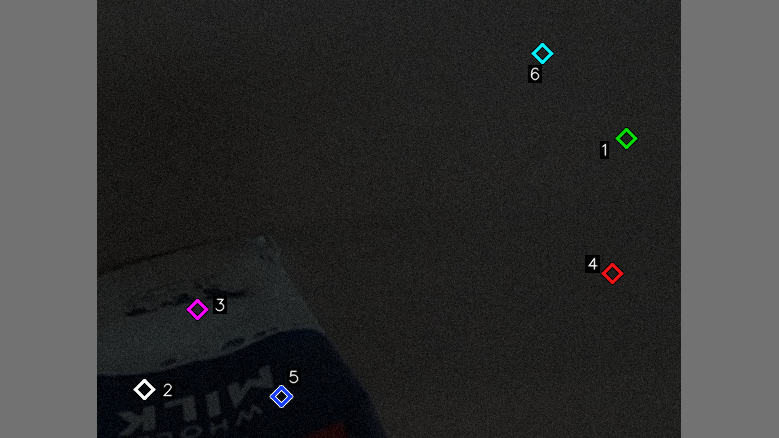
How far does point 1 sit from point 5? 18.9 cm
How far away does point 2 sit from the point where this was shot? 16.1 cm
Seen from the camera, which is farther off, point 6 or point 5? Point 6
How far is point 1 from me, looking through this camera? 29.6 cm
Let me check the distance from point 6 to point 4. 9.0 cm
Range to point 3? 20.5 cm
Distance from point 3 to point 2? 4.6 cm
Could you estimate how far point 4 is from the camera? 31.1 cm
